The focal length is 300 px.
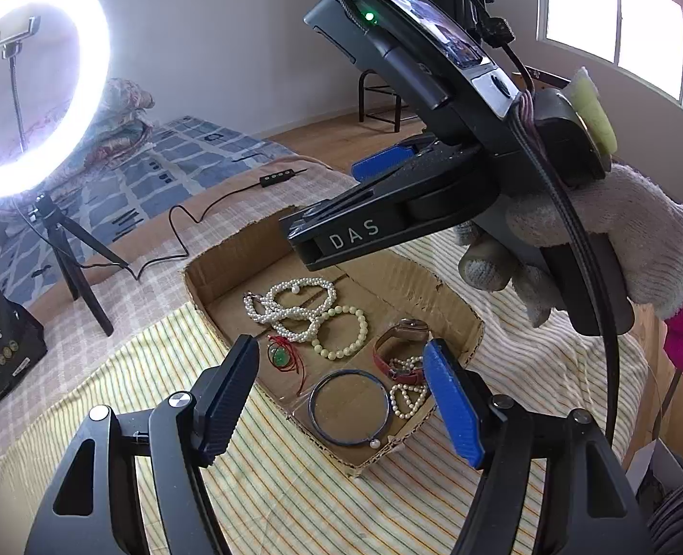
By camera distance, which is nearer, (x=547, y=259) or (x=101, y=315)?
(x=547, y=259)

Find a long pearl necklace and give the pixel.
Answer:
(289,305)

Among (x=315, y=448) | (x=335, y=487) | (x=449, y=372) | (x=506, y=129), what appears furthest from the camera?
(x=315, y=448)

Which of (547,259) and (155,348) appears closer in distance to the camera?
(547,259)

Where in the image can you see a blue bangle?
(349,407)

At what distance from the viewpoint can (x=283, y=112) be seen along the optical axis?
1.665 metres

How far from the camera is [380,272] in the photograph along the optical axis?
1.026 ft

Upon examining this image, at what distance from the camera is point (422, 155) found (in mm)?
104

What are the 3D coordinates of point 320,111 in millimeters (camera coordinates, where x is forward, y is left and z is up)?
(1838, 148, 1152)

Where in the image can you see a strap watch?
(401, 345)

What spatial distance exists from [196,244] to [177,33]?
1416 mm

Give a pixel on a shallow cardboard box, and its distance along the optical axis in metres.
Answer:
(439, 292), 0.269 metres

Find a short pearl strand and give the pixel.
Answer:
(408, 392)

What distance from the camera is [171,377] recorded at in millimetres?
258

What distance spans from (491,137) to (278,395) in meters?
0.249

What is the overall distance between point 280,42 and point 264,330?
71.25 inches

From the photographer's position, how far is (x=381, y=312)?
1.015 feet

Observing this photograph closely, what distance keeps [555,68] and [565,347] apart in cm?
319.1

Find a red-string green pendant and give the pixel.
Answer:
[281,353]

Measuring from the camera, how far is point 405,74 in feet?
0.238

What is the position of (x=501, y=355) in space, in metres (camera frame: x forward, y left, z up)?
(0.270, -0.166, -0.082)

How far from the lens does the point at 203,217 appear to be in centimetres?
46.3

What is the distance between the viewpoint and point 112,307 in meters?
0.324
